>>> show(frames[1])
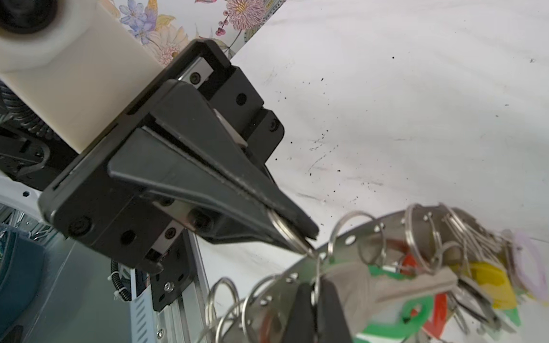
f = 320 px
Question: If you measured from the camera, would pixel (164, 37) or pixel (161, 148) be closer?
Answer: pixel (161, 148)

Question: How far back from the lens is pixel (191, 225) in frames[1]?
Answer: 16.1 cm

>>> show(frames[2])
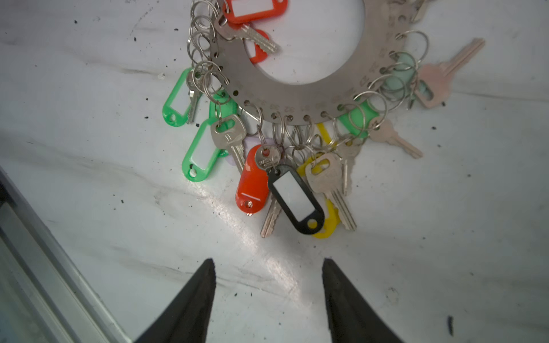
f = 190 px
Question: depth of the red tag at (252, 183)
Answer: 13.8 cm

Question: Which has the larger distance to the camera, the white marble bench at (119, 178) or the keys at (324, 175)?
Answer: the white marble bench

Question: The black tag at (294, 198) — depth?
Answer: 13.1 cm

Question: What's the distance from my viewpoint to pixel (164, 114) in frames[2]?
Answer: 15.9 cm

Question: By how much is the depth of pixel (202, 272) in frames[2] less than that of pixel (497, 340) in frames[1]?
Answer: 14.6 cm

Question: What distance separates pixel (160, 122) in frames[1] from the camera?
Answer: 13.5 cm

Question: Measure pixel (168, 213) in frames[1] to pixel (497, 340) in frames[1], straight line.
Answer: 23.9 cm

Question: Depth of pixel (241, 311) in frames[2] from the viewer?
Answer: 14.5 cm

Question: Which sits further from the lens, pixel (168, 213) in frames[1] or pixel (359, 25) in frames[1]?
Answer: pixel (359, 25) in frames[1]

